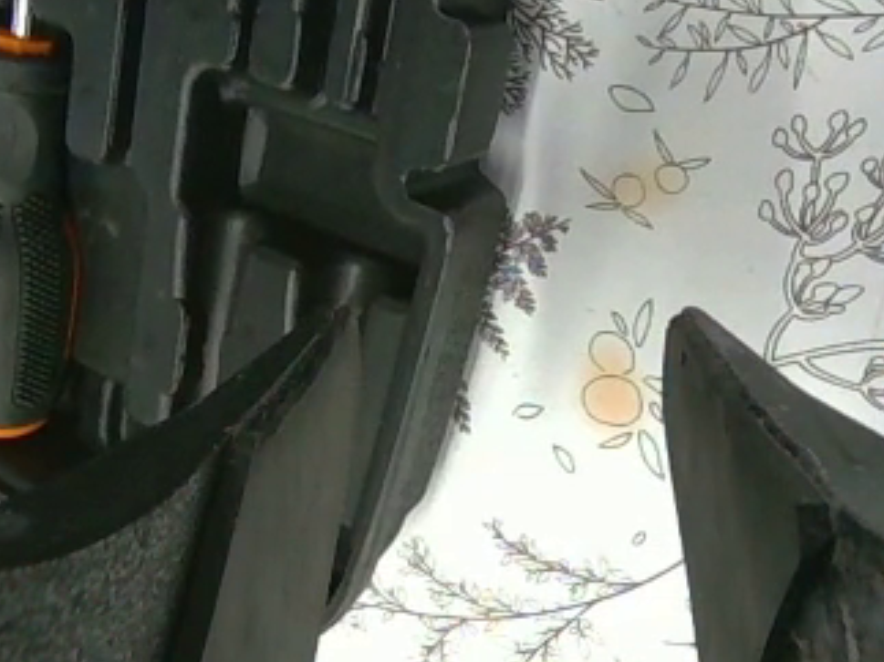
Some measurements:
In the left-right direction, the screwdriver at (6, 258) is displaced from the claw by eleven centimetres left.
To be level with the screwdriver at (6, 258), the gripper must still advance six centimetres.
